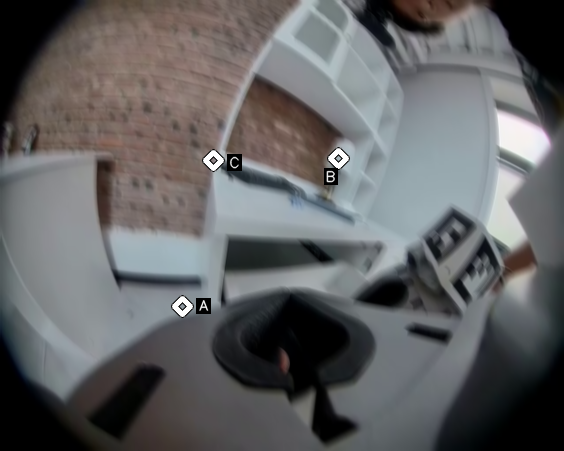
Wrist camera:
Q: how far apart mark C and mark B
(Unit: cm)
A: 65.3
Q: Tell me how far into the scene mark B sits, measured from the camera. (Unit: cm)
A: 65.8
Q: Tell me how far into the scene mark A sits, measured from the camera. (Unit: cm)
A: 61.4
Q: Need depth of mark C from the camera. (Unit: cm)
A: 58.1
